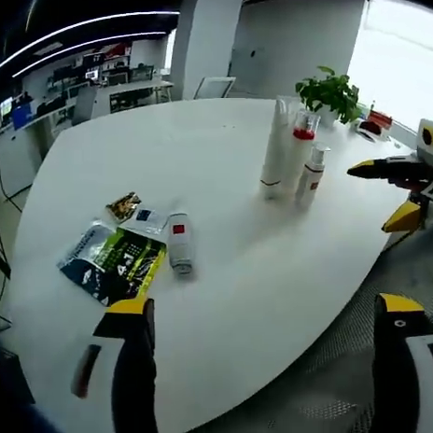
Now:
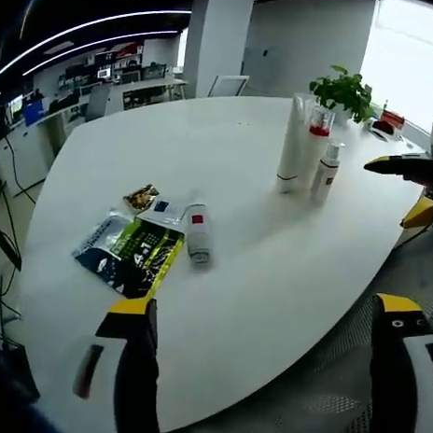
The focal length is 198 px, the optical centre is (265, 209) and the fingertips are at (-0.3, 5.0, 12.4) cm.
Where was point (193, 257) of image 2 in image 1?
[176, 268]
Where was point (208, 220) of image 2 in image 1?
[190, 229]
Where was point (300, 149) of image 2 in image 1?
[283, 154]
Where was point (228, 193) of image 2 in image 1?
[211, 200]
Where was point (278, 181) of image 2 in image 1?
[262, 187]
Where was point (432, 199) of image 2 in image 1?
[416, 203]
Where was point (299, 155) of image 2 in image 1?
[282, 160]
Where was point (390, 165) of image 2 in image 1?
[374, 169]
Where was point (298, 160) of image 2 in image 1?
[282, 165]
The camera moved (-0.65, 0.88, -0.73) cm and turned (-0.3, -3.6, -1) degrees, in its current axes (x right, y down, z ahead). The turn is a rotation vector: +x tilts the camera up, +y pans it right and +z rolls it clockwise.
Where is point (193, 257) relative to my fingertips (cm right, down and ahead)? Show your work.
In image 1: (176, 268)
Lens distortion: too large to triangulate
Estimated depth ≈ 22.4 cm
Right of the camera ≈ -8.7 cm
Down from the camera ≈ 5.8 cm
From the fingertips = (right, down, depth) - fingertips = (-8.7, 5.8, 22.4) - (-0.3, 5.0, 12.4) = (-8.4, 0.8, 10.0) cm
Between the fingers? no
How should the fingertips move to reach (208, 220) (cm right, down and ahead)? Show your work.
In image 1: (190, 229)
Lens distortion: small
Corrected for the turn = (190, 229) rotated by (0.3, 3.6, 1) degrees = (204, 226)
Disparity in y = 226 - 220 = 6 px, too small to triangulate
Estimated depth ≈ 29.6 cm
Right of the camera ≈ -8.7 cm
Down from the camera ≈ 1.7 cm
From the fingertips = (right, down, depth) - fingertips = (-8.7, 1.7, 29.6) - (-0.3, 5.0, 12.4) = (-8.4, -3.3, 17.2) cm
Between the fingers? no
